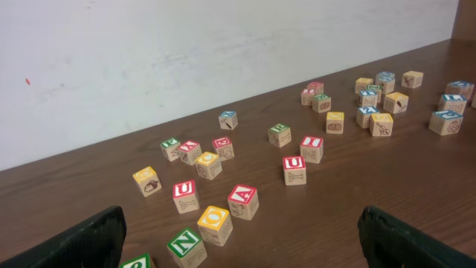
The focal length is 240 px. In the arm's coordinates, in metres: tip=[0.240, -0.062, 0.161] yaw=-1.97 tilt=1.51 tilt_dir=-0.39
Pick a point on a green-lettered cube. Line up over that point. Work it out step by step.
Green-lettered cube: pixel (280, 131)
Spot straight below the gripper: below the picture
Offset right in the picture ≈ 0.053 m
Offset up in the picture ≈ 0.310 m
Picture right, in the arm's axes = (cos(yaw), sin(yaw)) = (cos(-1.97), sin(-1.97)) = (-0.389, -0.921)
Picture up, in the arm's axes = (-sin(yaw), cos(yaw)) = (0.921, -0.389)
Move = offset right × picture right + offset up × picture up = 0.053 × (-0.389, -0.921) + 0.310 × (0.921, -0.389) = (0.265, -0.169) m
New position = tip + move = (0.240, -0.062) + (0.265, -0.169) = (0.505, -0.231) m
Length of the move = √(0.265² + (-0.169)²) = 0.314 m
Lined up to begin with (within 0.02 m)? 0.314 ≥ 0.02, so no
